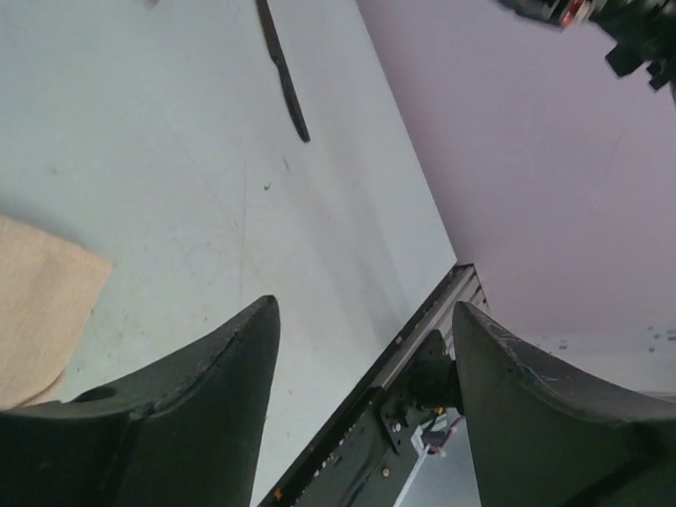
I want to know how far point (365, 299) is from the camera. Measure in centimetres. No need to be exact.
about 59cm
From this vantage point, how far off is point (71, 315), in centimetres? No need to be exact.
about 30cm
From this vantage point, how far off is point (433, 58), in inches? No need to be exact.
about 29in
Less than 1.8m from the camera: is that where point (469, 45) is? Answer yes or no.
yes
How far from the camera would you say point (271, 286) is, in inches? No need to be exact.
about 19in
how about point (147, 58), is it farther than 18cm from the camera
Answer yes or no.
yes
